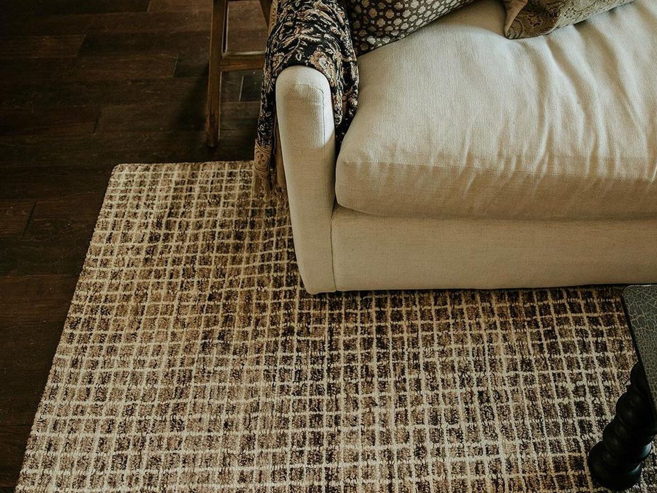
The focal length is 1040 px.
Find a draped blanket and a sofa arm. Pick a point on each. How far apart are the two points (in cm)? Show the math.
Draped blanket: pixel (305, 36), depth: about 214.7 cm
Sofa arm: pixel (309, 169), depth: about 216.8 cm
Offset across the image: about 27.2 cm
Depth offset = 216.8 - 214.7 = 2.1 cm
Distance = sqrt(offset across the image^2 + depth offset^2) = sqrt(27.2^2 + 2.1^2) = 27.3 cm
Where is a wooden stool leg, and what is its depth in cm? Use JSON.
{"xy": [216, 62], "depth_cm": 272.0}
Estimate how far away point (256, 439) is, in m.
2.237
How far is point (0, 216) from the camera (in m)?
2.658
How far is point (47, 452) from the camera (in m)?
2.220
